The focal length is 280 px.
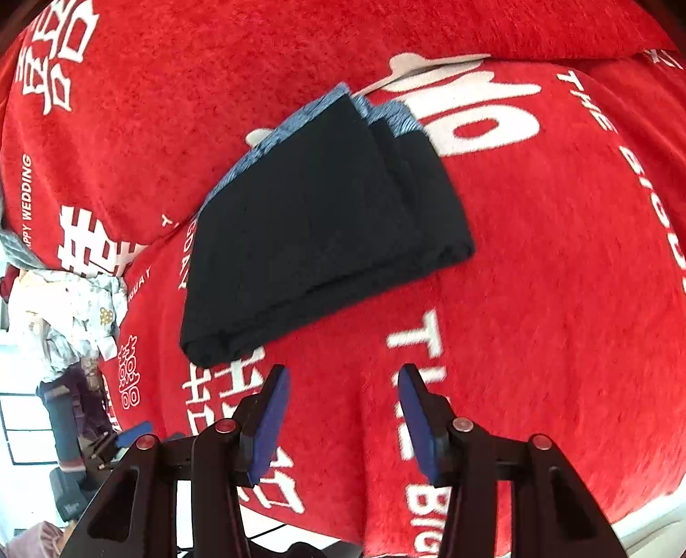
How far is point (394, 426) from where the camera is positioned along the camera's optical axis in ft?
0.604

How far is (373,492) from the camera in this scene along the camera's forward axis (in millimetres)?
173

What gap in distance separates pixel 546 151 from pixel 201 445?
28.6cm

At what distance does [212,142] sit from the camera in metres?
0.308

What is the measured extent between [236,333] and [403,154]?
0.714ft

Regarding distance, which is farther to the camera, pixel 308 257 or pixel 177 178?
pixel 177 178

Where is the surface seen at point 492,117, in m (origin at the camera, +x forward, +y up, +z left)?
(0.205, 0.155, -0.139)

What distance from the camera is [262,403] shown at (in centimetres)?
8.5

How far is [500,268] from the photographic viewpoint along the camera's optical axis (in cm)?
17.4

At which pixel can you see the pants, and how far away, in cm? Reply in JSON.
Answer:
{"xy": [322, 209], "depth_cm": 20.2}

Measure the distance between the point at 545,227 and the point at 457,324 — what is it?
9.9 cm

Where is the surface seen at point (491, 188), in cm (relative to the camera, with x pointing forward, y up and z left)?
(19.1, 7.3, -11.6)

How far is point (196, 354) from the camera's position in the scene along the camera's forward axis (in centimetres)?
26.5

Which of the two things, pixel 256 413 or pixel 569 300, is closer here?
pixel 256 413

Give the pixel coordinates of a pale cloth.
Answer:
(72, 305)

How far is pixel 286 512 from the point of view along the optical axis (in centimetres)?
23.4

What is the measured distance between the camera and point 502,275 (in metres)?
0.172

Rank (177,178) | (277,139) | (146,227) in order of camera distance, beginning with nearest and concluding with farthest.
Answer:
(277,139), (177,178), (146,227)

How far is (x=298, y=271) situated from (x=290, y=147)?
0.125 meters
